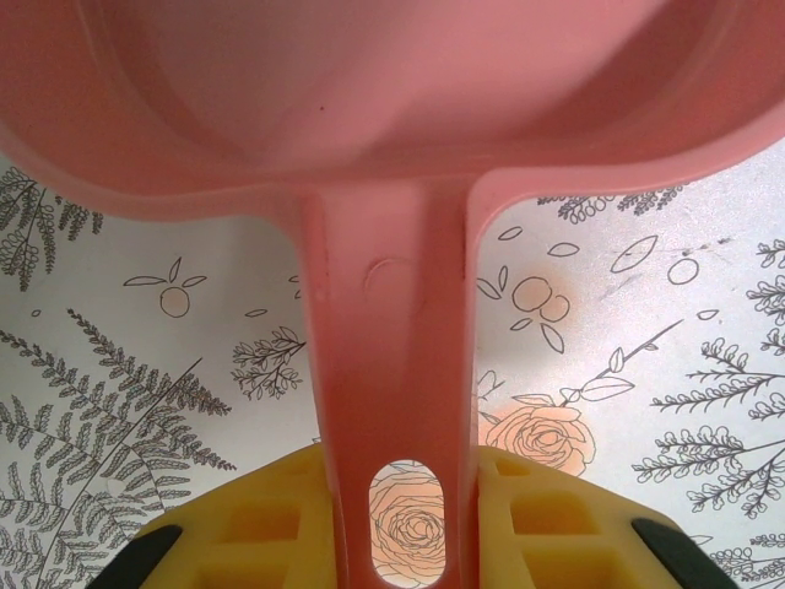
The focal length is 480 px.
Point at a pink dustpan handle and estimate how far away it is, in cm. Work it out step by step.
Position in the image: (388, 295)
Edge pixels: (315, 393), (471, 381)
Size in the image = √((471 - 315)² + (393 - 381)²) = 156 px
Physical size ≈ 2.3 cm
Depth = focal length · physical size / size in the image = 480 · 2.3 / 156 = 7.1 cm
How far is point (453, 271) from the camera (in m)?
0.07
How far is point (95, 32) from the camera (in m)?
0.10
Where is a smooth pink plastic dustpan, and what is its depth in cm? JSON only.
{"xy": [377, 125], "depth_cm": 9.8}
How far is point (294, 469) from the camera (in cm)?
7.9
